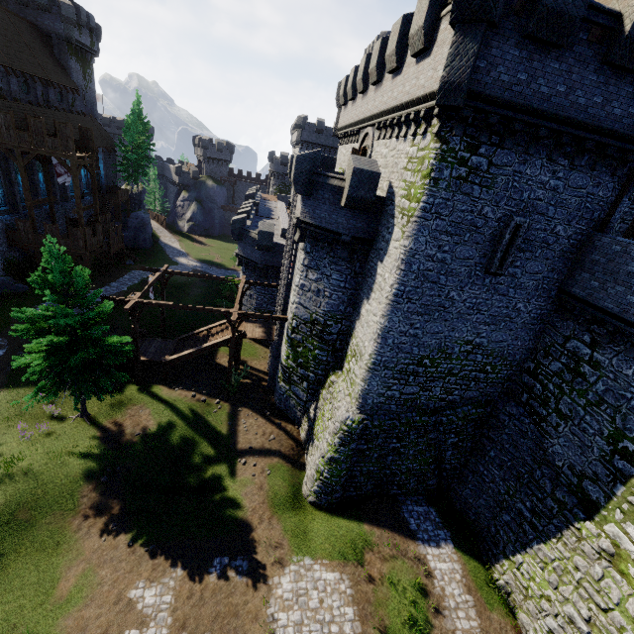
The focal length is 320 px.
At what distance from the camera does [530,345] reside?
15.9m

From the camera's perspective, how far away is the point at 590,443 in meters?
12.9

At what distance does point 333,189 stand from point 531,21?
8858 mm

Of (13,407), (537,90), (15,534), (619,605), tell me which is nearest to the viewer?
(537,90)

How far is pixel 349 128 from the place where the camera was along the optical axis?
2394cm

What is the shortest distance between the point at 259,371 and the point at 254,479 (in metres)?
10.9

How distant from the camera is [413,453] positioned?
1741 cm

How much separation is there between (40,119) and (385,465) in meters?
34.7

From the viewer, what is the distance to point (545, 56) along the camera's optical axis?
994 centimetres

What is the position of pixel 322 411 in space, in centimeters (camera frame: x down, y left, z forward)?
(589, -34, 1975)

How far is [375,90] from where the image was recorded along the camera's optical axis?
1788 cm

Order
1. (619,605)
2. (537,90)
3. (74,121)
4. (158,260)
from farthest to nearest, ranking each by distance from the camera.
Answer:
(158,260)
(74,121)
(619,605)
(537,90)

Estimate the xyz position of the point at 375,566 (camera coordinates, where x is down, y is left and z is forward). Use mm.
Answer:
(11740, -2777, 14938)

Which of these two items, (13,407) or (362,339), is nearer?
(362,339)

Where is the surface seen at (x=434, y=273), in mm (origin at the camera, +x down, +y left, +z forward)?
(-1826, -4973, 13430)

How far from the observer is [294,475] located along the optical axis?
19.0m

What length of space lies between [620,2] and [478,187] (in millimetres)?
6207

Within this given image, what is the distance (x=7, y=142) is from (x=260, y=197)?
82.6 ft

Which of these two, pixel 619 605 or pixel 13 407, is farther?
pixel 13 407

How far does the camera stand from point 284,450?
2031 cm

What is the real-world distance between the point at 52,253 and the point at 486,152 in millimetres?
18814

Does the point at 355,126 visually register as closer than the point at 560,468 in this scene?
No

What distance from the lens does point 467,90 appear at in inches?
397
